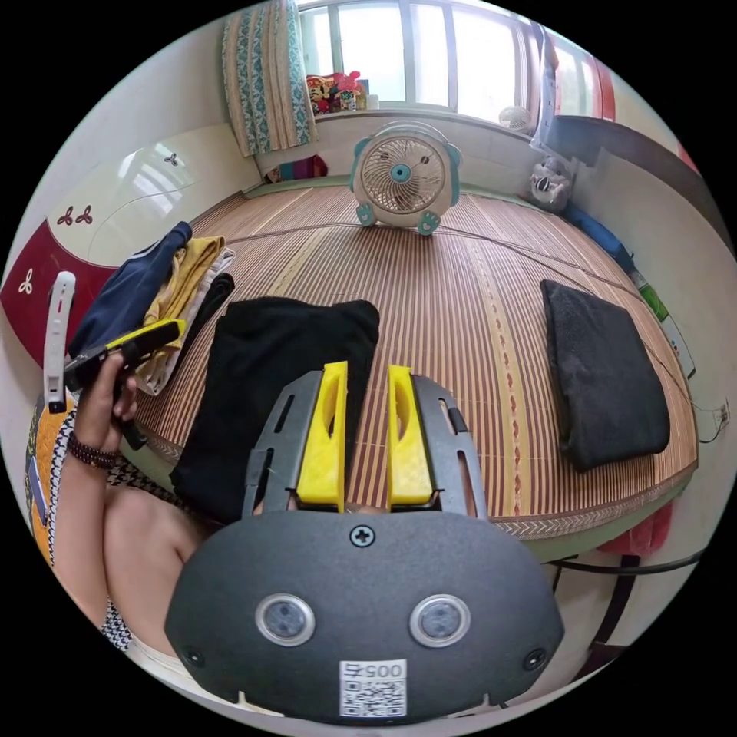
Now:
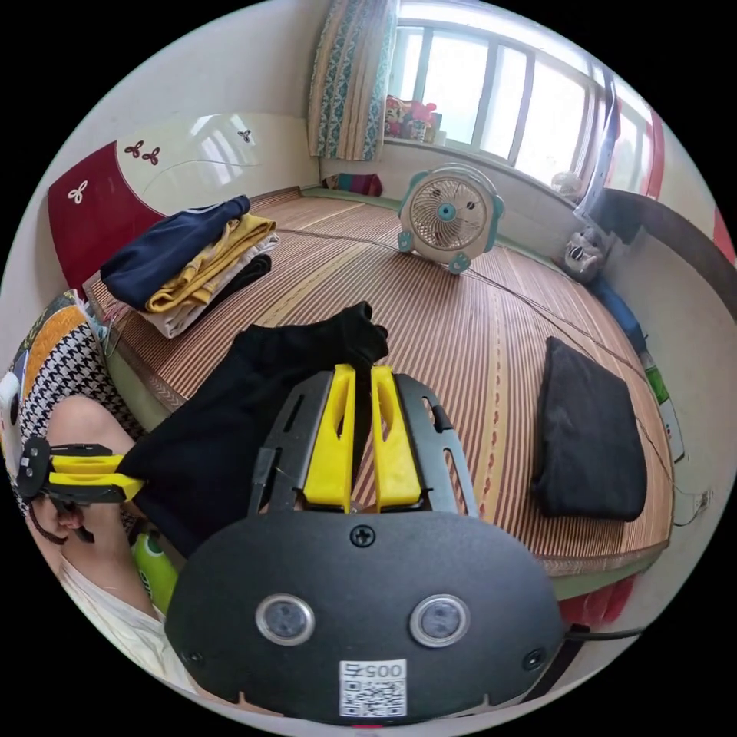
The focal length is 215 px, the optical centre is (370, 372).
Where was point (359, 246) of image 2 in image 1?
[319, 232]
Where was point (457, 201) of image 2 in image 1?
[410, 159]
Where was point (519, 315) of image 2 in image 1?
[504, 262]
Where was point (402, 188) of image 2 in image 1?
[348, 161]
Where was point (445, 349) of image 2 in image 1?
[439, 320]
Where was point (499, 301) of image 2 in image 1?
[480, 252]
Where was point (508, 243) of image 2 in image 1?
[471, 189]
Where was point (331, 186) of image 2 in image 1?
[274, 180]
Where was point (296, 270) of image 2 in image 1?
[262, 277]
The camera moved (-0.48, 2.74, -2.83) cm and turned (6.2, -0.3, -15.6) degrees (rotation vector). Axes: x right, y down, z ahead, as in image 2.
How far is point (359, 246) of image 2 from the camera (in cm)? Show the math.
In image 1: (319, 232)
Lens distortion: too large to triangulate
Depth ≈ 64.3 cm
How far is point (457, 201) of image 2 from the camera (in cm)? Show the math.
In image 1: (410, 159)
Lens distortion: too large to triangulate
Depth ≈ 48.3 cm
